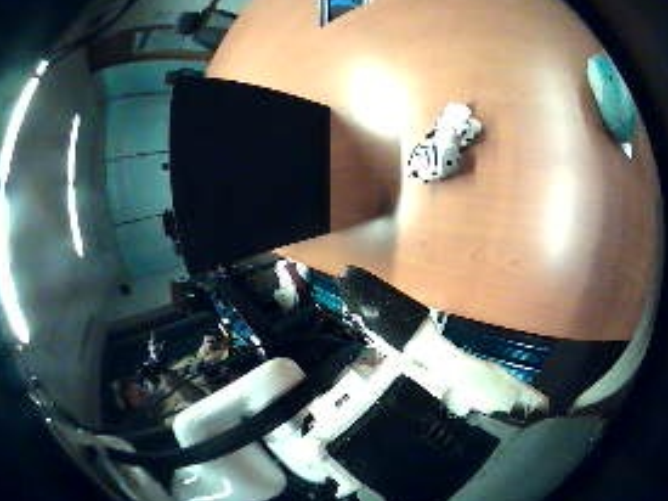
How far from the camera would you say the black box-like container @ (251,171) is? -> 0.237 metres.
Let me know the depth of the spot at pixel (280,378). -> 0.192 metres.
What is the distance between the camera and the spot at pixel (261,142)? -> 0.234 metres.
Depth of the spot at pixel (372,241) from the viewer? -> 0.337 metres.
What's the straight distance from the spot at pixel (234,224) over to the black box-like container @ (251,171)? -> 0.082 metres.
